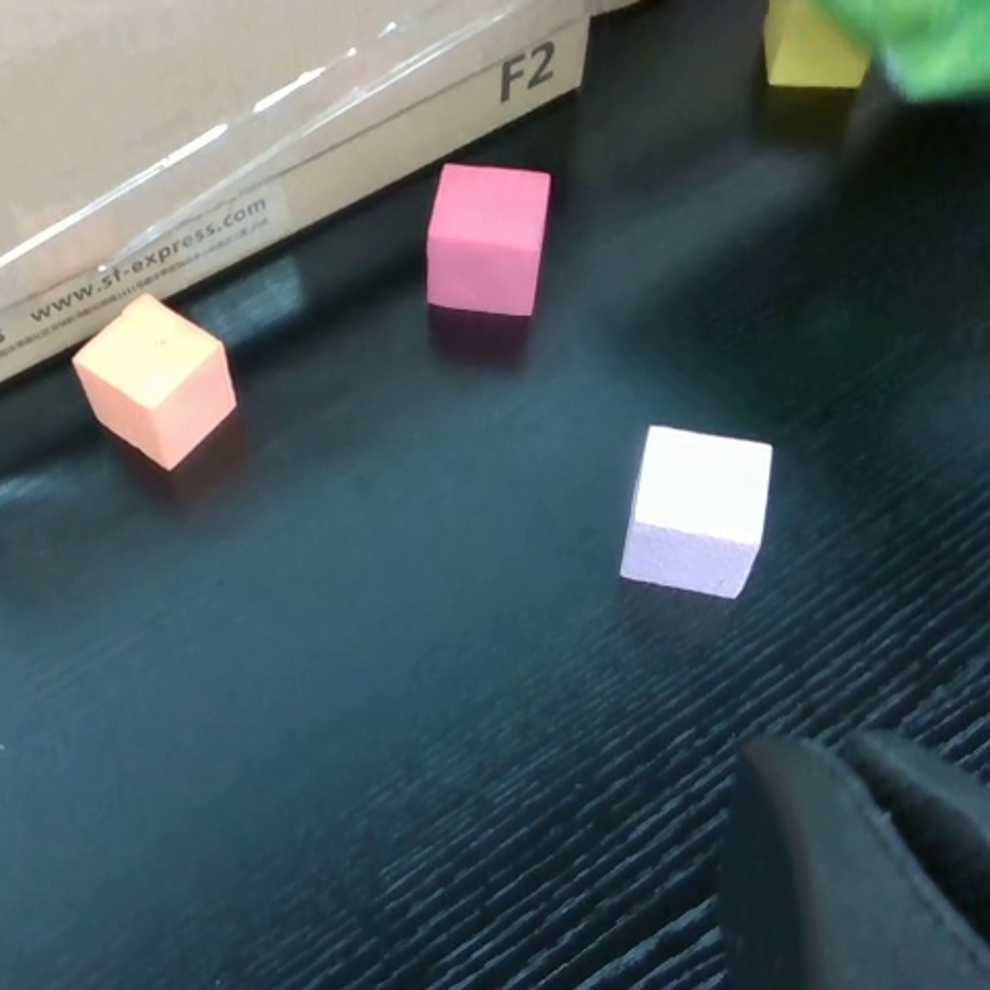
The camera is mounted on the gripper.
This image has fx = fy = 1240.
> What is the distance between the camera and the orange cube?
41.0 cm.
> Before the grasp: does the orange cube fit within a 9.6 cm grip aperture?
Yes.
